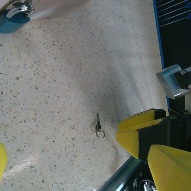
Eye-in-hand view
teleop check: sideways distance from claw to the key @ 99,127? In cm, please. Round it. For the key @ 99,127: 4 cm right.
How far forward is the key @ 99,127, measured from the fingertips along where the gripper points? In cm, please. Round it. The key @ 99,127 is 14 cm ahead.
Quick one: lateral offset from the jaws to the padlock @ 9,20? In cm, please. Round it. Something like 5 cm left.
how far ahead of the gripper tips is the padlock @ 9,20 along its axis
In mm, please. I'd say 68 mm.
